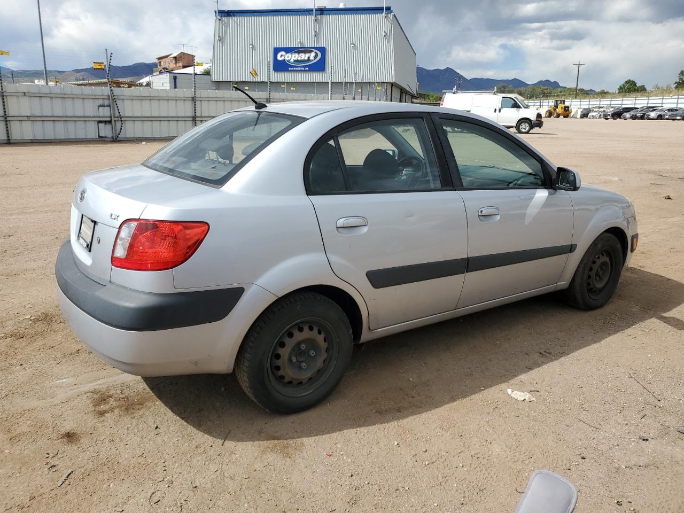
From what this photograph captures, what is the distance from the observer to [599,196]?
435cm

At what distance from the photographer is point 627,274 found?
559cm

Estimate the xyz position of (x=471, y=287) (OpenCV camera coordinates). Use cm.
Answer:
(85, 20, 359)

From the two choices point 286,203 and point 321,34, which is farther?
point 321,34

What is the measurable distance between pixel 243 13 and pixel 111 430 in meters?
45.2

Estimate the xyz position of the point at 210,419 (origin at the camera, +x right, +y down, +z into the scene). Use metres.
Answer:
(-0.71, 0.88, 2.93)

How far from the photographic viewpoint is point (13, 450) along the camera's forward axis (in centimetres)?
261

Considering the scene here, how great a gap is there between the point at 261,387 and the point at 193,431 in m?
0.43

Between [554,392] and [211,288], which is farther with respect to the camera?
[554,392]

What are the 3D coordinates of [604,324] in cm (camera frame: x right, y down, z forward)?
(210, 54, 436)

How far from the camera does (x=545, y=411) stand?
3098 mm

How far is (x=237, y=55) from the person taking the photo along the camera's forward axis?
143 ft

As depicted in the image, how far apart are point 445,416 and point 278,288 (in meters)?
1.20

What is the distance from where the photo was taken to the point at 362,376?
135 inches

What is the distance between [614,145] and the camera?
69.9 ft

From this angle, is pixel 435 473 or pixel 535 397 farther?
pixel 535 397

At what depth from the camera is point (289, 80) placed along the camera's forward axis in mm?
43156

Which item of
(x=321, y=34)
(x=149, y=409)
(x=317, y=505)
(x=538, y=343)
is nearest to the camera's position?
(x=317, y=505)

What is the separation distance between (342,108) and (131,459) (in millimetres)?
2183

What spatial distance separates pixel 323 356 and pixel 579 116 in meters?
69.9

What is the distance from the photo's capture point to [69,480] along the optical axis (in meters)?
2.43

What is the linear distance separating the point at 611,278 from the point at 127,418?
3.91 metres

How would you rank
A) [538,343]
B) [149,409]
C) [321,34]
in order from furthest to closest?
[321,34], [538,343], [149,409]
